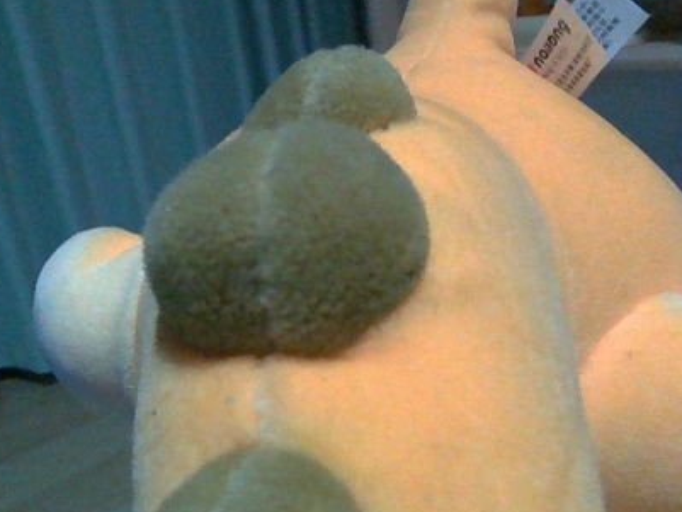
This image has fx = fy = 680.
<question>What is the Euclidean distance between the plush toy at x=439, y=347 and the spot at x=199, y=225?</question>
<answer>It's about 27 millimeters.</answer>
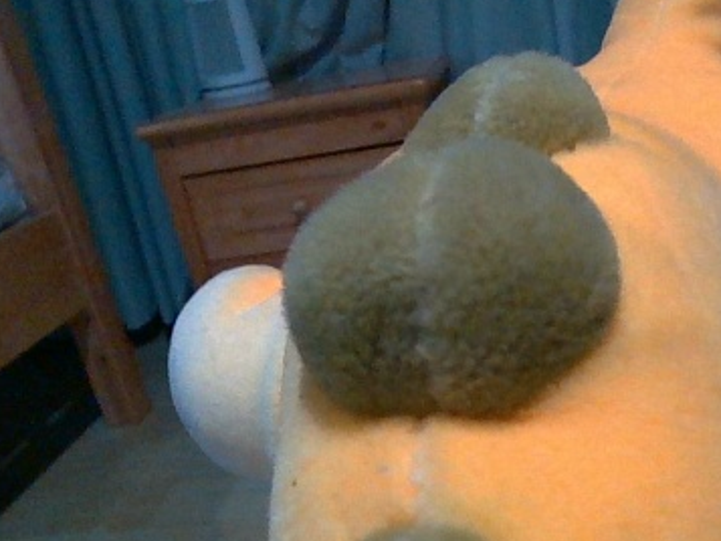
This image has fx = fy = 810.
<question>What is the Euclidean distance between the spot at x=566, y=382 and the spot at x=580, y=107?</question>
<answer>It's about 35 millimeters.</answer>
